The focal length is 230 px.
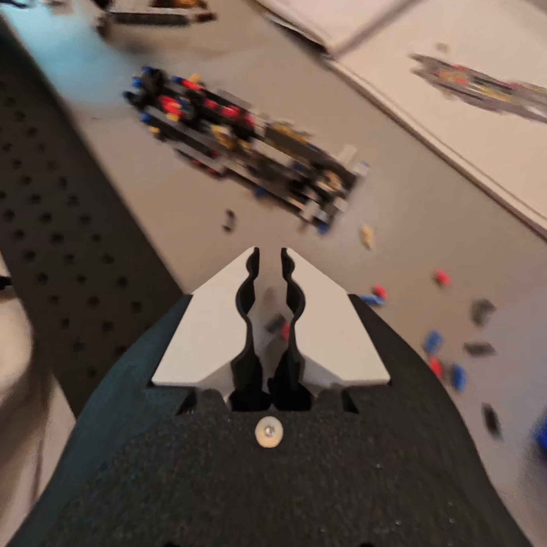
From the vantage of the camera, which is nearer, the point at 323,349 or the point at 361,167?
the point at 323,349

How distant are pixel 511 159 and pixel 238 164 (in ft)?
0.770

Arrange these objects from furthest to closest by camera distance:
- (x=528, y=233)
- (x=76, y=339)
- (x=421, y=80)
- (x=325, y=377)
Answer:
(x=421, y=80) → (x=528, y=233) → (x=76, y=339) → (x=325, y=377)

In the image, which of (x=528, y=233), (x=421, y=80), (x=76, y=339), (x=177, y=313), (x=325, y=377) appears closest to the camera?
(x=325, y=377)

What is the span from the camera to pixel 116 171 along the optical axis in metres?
0.213

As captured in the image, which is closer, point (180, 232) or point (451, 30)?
point (180, 232)

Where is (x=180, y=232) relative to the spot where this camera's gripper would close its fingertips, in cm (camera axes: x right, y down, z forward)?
(-7.9, -2.0, 4.5)

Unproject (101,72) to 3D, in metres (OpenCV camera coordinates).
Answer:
(-0.181, -0.211, 0.241)

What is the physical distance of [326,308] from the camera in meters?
0.088

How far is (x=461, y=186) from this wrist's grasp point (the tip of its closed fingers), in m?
0.177

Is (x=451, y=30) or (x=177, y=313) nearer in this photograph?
(x=177, y=313)

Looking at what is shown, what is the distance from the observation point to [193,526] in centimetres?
3.8

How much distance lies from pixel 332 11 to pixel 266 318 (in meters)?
0.305

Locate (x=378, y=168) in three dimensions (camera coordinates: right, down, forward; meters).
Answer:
(0.093, -0.093, 0.203)

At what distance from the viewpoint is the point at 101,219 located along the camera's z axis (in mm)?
181

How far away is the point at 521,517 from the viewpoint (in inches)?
5.67

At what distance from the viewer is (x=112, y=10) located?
0.817 feet

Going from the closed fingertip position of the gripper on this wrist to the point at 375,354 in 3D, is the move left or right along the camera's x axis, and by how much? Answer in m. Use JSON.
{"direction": "right", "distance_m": 0.032}

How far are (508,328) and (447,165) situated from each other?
0.459 feet

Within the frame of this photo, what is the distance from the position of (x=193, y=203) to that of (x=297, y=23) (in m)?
0.210

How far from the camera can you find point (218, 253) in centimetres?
19.2

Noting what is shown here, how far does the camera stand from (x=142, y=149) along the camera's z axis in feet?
0.715

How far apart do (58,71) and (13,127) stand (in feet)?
0.310

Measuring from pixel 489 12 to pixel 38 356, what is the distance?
523mm

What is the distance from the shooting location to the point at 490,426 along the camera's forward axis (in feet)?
0.502

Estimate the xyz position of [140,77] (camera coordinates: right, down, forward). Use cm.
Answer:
(-11.7, -17.3, 20.2)

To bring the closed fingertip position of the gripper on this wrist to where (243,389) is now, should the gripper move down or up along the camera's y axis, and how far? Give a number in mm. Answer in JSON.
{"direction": "down", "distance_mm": 97}
